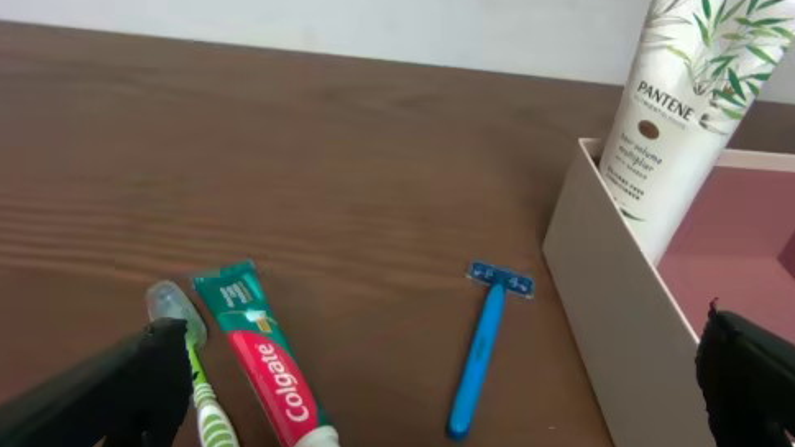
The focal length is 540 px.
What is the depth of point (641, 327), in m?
0.233
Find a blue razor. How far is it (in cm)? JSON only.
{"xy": [505, 283], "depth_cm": 33.3}
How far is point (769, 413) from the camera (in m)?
0.076
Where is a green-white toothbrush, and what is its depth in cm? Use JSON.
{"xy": [170, 303], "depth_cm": 26.0}
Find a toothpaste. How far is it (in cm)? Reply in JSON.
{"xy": [227, 286], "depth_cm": 29.0}
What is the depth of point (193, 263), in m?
0.314
